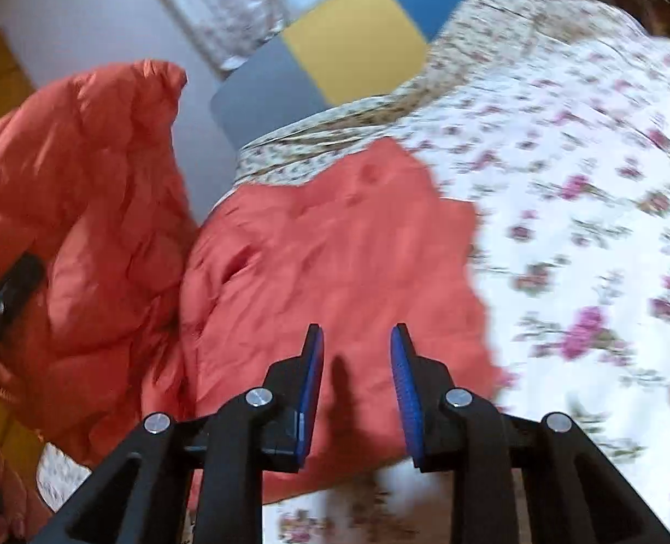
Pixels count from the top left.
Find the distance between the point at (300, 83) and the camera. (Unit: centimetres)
97.6 cm
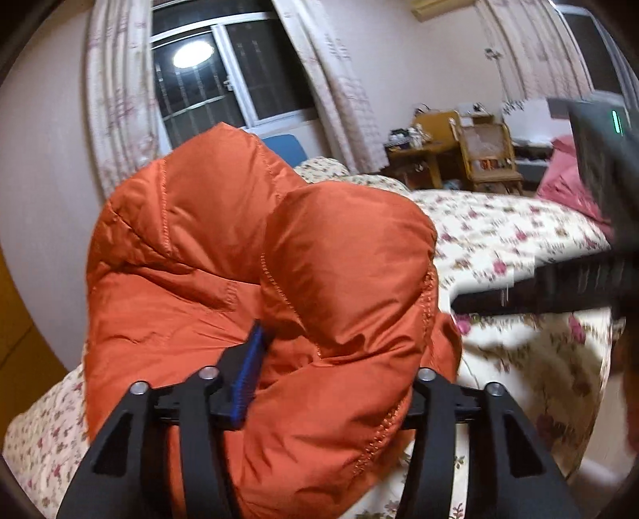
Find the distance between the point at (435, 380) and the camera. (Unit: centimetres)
7.5 cm
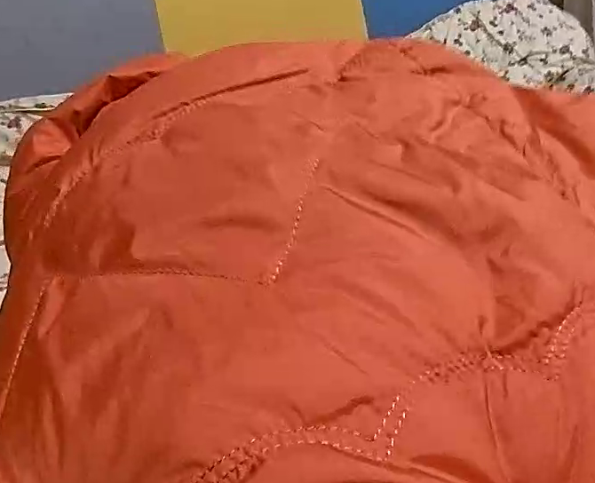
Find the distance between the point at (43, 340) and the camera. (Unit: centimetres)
13.3 cm
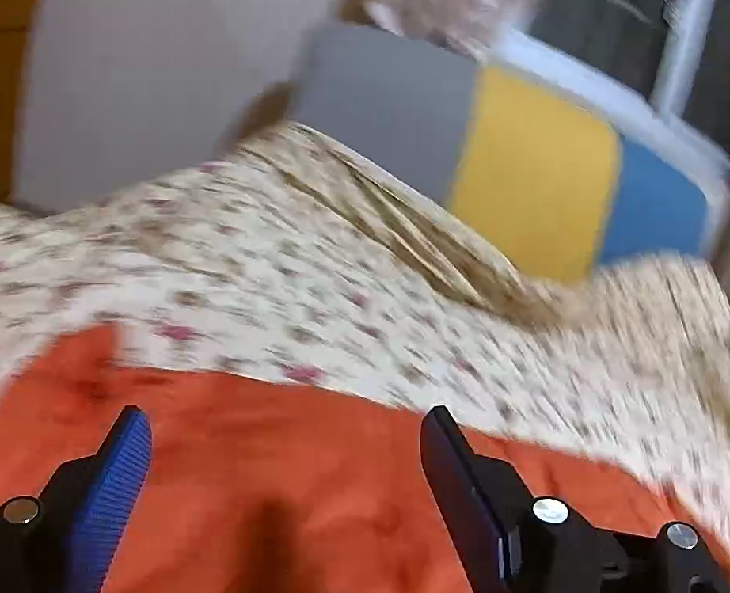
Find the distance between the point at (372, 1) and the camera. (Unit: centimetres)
104.4 cm
